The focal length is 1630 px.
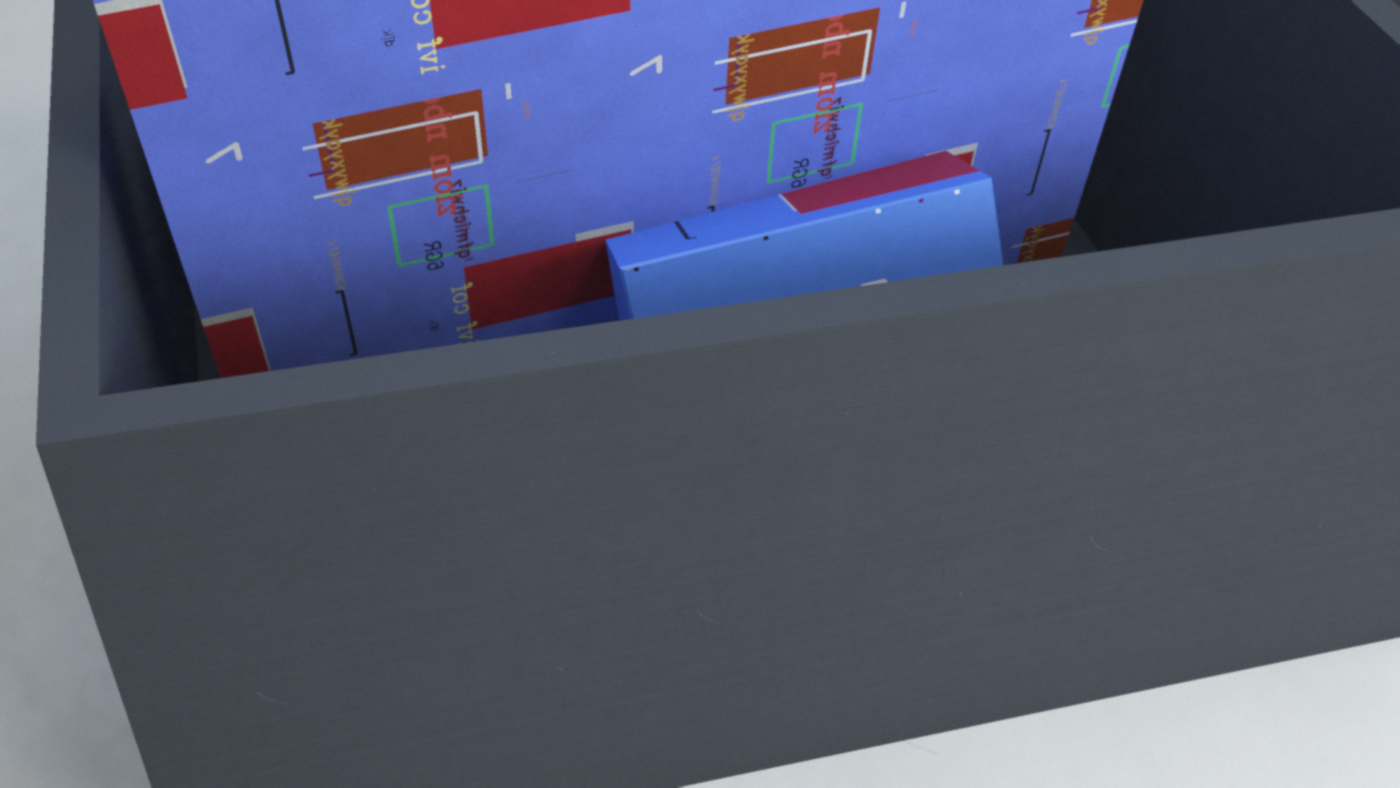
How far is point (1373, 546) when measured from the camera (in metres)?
0.485

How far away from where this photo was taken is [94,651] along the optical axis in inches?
19.82

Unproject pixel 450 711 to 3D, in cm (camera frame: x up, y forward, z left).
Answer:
(-8.2, 42.3, 6.5)

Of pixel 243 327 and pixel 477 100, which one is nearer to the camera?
pixel 477 100

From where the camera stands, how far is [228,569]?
368 mm

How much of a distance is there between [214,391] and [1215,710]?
12.60 inches

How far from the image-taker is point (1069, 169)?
1.666 ft

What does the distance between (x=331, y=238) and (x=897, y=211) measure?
0.494ft

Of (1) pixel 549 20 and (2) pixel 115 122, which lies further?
(2) pixel 115 122

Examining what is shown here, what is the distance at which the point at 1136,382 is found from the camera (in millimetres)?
407

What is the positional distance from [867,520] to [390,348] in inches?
5.86

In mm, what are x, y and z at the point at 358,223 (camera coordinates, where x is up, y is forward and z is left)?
(44, 425, 89)

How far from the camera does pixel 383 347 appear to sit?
1.533ft

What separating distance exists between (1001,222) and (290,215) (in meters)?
0.225

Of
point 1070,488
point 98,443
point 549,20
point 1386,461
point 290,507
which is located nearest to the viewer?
point 98,443

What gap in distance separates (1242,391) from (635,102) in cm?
17.3

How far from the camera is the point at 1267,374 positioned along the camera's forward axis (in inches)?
16.45

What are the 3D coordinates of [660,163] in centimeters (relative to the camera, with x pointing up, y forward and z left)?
(6.3, 44.5, 1.1)

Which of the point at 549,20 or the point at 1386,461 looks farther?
the point at 1386,461

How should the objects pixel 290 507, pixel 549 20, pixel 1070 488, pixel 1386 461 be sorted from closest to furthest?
1. pixel 290 507
2. pixel 549 20
3. pixel 1070 488
4. pixel 1386 461

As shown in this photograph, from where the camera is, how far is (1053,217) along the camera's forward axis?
52.5 cm

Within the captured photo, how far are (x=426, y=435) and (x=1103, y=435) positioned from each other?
0.174 meters

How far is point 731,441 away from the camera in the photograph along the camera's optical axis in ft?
1.255
